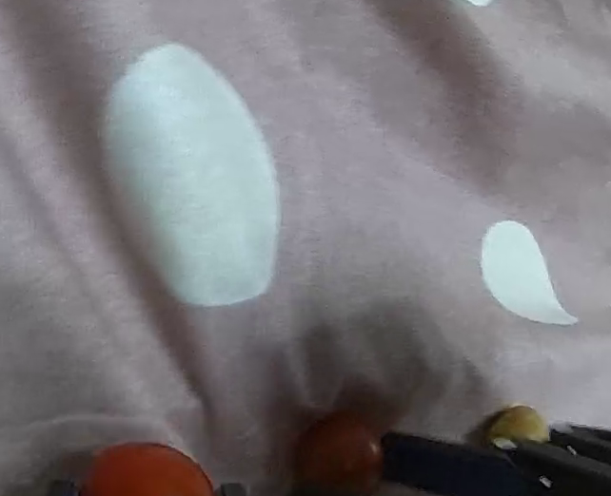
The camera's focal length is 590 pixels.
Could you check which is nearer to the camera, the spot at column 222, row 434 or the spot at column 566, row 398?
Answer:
The spot at column 222, row 434
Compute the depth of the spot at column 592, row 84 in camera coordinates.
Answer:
10.6 inches
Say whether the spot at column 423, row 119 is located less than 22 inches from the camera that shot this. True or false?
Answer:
True
